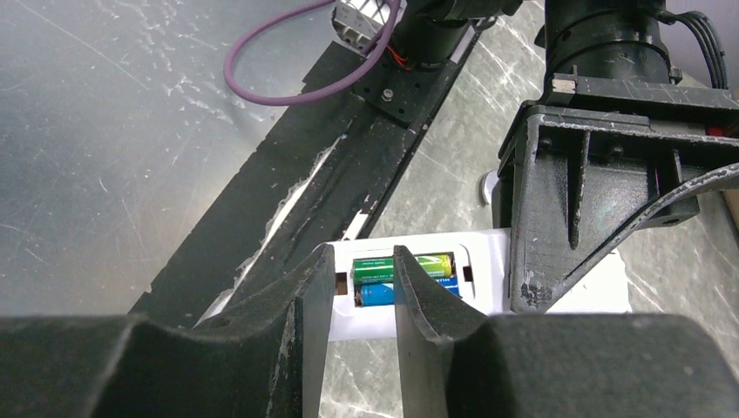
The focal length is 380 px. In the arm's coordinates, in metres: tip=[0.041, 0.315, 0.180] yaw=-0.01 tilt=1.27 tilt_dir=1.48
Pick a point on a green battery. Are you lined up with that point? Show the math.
Green battery: pixel (370, 269)
Going straight down, the gripper lands at: (352, 265)
Error right in the image ≈ 0.008 m
Error up in the image ≈ -0.002 m
Image right, in the arm's axes = (cos(yaw), sin(yaw)) = (cos(-0.01), sin(-0.01)) = (1.000, -0.010)
Image up, in the arm's axes = (-sin(yaw), cos(yaw)) = (0.010, 1.000)
Move = error right * image right + error up * image up = 0.008 * (1.000, -0.010) + (-0.002) * (0.010, 1.000) = (0.008, -0.002) m
New position = tip + move = (0.041, 0.315) + (0.008, -0.002) = (0.049, 0.313) m
Distance to move = sqrt(0.008^2 + (-0.002)^2) = 0.008 m
Lined up (within 0.02 m)? 0.008 < 0.02, so yes
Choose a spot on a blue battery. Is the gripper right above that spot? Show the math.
Blue battery: pixel (376, 295)
Going straight down, the gripper lands at: (352, 265)
Error right in the image ≈ 0.010 m
Error up in the image ≈ -0.013 m
Image right, in the arm's axes = (cos(yaw), sin(yaw)) = (cos(-0.01), sin(-0.01)) = (1.000, -0.010)
Image up, in the arm's axes = (-sin(yaw), cos(yaw)) = (0.010, 1.000)
Move = error right * image right + error up * image up = 0.010 * (1.000, -0.010) + (-0.013) * (0.010, 1.000) = (0.010, -0.013) m
New position = tip + move = (0.041, 0.315) + (0.010, -0.013) = (0.051, 0.302) m
Distance to move = sqrt(0.010^2 + (-0.013)^2) = 0.016 m
Lined up (within 0.02 m)? 0.016 < 0.02, so yes
